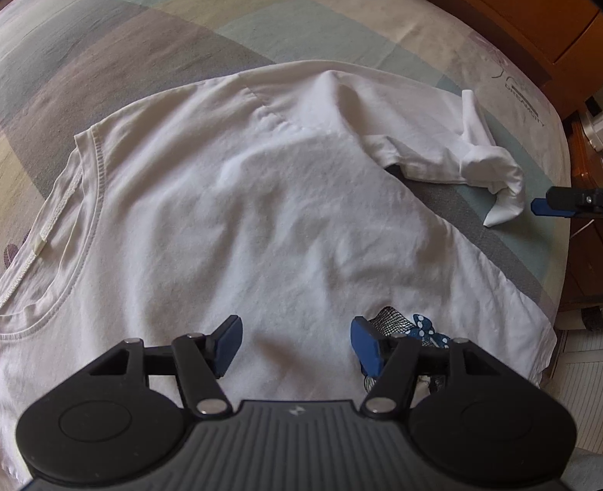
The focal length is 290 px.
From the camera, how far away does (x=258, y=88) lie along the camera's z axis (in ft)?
0.745

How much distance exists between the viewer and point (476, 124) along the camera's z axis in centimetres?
25.5

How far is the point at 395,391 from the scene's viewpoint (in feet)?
0.210

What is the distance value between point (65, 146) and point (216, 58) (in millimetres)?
167

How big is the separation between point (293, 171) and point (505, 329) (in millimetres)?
237

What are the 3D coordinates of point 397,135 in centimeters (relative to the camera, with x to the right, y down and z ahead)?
(8.8, -10.1, 24.1)

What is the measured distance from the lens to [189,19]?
0.243 m

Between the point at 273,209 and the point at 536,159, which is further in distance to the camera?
the point at 536,159

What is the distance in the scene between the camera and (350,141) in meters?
0.193

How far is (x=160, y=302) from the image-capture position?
0.167m

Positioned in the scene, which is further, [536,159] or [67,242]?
[536,159]

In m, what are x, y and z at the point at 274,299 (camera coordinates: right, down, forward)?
(-0.017, 0.035, 0.181)

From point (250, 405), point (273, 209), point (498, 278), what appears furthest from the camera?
point (498, 278)

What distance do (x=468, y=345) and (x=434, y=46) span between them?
16.90 inches

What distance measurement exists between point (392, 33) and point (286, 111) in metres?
0.240

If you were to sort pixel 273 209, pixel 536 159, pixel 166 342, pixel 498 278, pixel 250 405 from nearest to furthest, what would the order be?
pixel 250 405 → pixel 166 342 → pixel 273 209 → pixel 498 278 → pixel 536 159

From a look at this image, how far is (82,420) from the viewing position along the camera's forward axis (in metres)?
0.043

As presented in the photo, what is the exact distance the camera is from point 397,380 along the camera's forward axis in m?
0.069

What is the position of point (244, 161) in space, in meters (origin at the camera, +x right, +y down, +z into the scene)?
(-0.042, -0.062, 0.201)

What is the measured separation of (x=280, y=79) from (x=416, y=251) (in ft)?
0.630

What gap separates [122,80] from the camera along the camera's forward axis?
205 millimetres

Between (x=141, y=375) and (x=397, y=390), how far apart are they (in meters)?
0.071

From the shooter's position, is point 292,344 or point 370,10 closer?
point 292,344
